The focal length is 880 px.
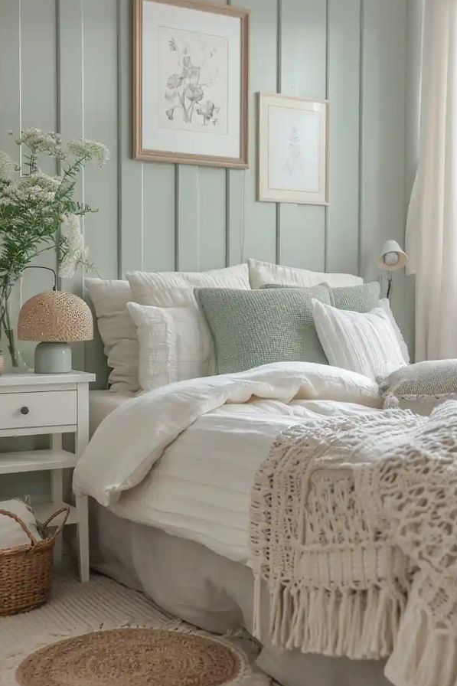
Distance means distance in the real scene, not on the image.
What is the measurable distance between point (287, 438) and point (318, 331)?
1.14m

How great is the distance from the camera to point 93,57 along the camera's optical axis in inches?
131

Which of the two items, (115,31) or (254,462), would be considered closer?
(254,462)

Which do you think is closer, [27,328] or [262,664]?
[262,664]

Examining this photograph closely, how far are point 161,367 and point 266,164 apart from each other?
3.73ft

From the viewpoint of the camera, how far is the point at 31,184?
9.48ft

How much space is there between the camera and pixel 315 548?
1741 mm

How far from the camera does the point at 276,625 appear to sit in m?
1.81

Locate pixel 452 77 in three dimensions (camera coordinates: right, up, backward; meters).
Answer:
(0.96, 1.14, -3.81)

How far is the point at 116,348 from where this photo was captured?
3.22 m

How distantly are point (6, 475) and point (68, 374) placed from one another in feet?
1.77

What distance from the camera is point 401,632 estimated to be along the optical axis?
1496 mm

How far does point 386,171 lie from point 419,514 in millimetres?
2823

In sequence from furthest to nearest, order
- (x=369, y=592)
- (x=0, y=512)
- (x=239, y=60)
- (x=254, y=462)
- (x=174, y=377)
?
(x=239, y=60)
(x=174, y=377)
(x=0, y=512)
(x=254, y=462)
(x=369, y=592)

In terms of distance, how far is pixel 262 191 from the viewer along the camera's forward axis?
3.70 m

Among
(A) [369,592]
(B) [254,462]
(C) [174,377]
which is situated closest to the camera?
(A) [369,592]

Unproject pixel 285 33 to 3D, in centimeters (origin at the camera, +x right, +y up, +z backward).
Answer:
(24, 131, -376)

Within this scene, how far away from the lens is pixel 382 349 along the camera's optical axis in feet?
10.1

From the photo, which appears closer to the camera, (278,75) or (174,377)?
(174,377)

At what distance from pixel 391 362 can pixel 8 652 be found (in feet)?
5.21

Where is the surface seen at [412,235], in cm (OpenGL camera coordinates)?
(83, 48, -399)

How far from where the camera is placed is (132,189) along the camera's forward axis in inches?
134

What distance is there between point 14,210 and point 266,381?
1.03 m
